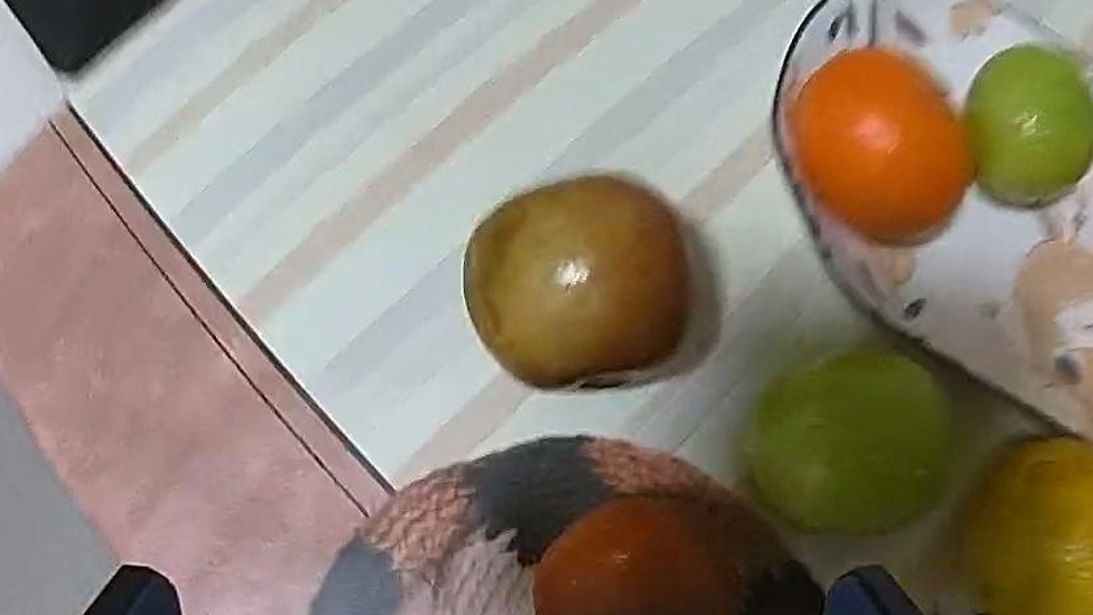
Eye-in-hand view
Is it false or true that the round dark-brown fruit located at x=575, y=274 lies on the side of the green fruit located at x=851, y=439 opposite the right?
true
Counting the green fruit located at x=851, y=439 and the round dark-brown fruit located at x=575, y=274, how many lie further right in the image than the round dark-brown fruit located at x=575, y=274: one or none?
one
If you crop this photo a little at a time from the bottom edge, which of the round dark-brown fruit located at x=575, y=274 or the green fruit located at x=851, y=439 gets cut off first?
the green fruit
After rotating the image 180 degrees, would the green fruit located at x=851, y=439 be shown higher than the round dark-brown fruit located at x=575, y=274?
yes
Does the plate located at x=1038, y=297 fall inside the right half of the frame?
yes
